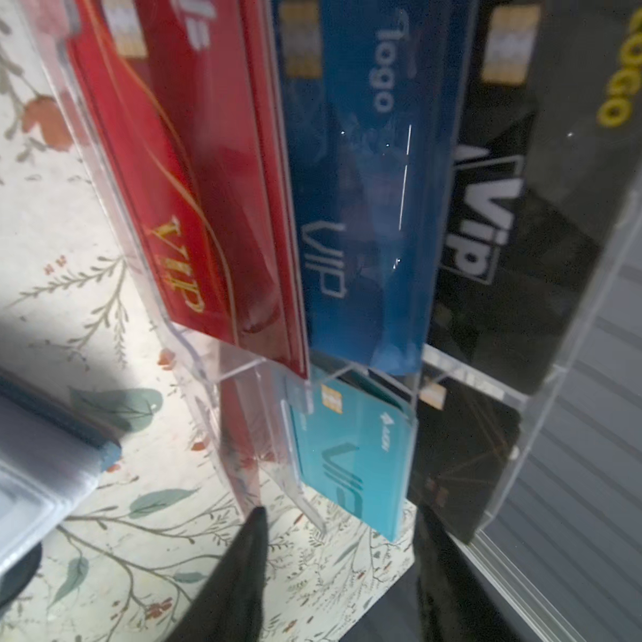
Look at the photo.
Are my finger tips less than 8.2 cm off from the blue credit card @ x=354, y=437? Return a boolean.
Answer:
True
